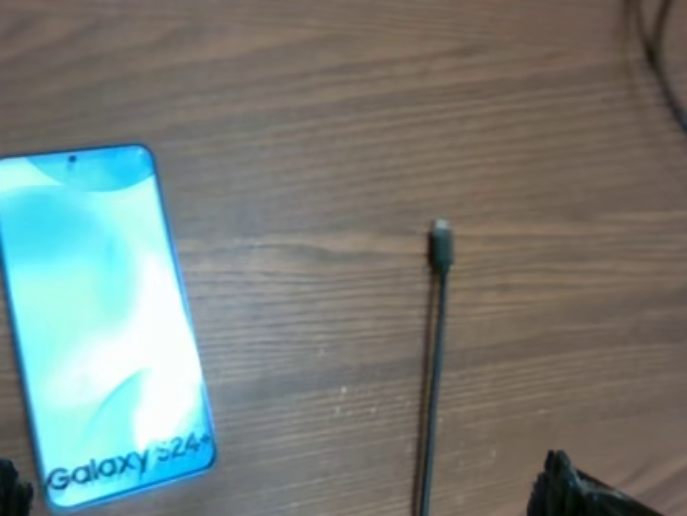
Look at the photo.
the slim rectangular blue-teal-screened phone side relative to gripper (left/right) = left
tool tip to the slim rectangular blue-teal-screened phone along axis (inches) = 5
